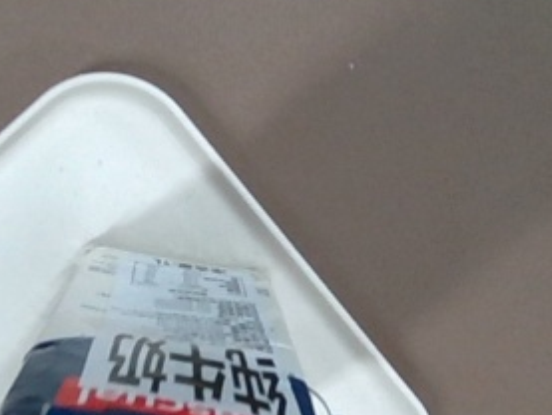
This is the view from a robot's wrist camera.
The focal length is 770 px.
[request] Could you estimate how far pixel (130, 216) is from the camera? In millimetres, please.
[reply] 284 mm
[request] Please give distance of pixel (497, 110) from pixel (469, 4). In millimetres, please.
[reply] 40 mm
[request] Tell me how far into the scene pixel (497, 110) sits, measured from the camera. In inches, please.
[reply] 11.9 in
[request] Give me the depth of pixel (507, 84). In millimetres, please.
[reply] 302 mm
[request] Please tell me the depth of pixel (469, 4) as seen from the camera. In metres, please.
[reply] 0.294 m
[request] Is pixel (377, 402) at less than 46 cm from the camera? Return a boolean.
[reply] true
